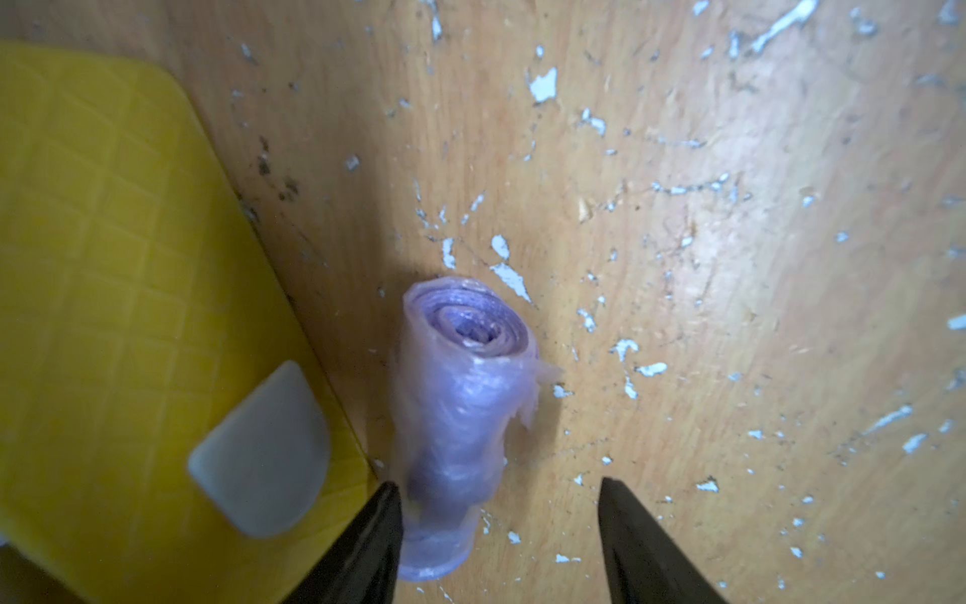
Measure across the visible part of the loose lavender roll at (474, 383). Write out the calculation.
Real size ~ 8.4 cm
Edge pixels: (470, 551), (478, 281)
Size in the image = sqrt((478 - 470)**2 + (551 - 281)**2) = 270 px
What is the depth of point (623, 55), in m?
0.072
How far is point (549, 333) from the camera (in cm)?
10.4
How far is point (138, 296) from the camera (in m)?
0.065
